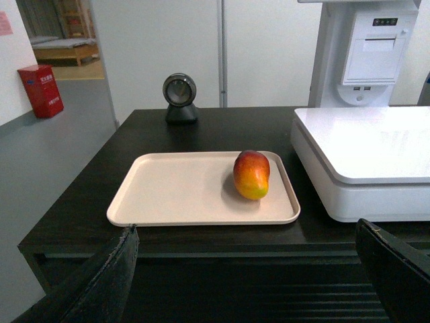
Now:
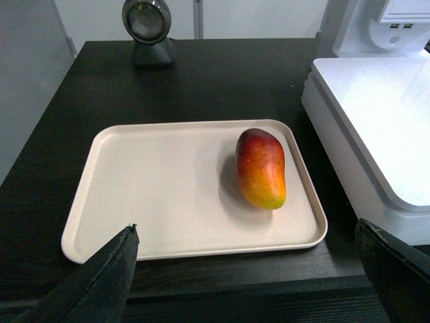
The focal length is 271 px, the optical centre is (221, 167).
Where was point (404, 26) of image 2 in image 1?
[365, 88]
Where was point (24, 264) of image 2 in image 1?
[79, 227]
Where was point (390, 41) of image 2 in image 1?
[357, 99]
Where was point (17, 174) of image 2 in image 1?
[80, 180]
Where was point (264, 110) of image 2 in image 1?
[262, 148]
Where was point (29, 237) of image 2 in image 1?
[84, 213]
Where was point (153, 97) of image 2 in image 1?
[179, 140]
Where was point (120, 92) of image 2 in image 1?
[156, 137]
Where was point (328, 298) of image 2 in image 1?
[303, 267]
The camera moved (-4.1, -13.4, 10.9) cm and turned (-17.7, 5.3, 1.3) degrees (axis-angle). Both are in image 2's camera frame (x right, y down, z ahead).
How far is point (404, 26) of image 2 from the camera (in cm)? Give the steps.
Match in image 1: (365, 88)
Lens distortion: small
Without the rotation = (365, 88) rotated by (17.7, -5.3, -1.3) degrees = (350, -12)
Parallax in x = 350 - 404 = -54 px
Pixels from centre = 350 - 221 = 129 px
Depth = (focal length × move right - pixels from centre × move ahead) / parallax = (271 × (-4.1) - 129 × 10.9) / (-54) = (-1111.1 - 1406.1) / (-54) = -2517.2 / (-54) = 46.6 cm
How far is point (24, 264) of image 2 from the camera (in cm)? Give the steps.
Match in image 1: (79, 227)
Lens distortion: small
Without the rotation = (79, 227) rotated by (17.7, -5.3, -1.3) degrees = (49, 147)
Parallax in y = 147 - 264 = -117 px
Pixels from centre = 147 - 167 = -20 px
Depth = (focal length × move down - pixels from centre × move ahead) / parallax = (271 × (-13.4) - (-20) × 10.9) / (-117) = (-3631.4 - (-218)) / (-117) = -3413.4 / (-117) = 29.2 cm
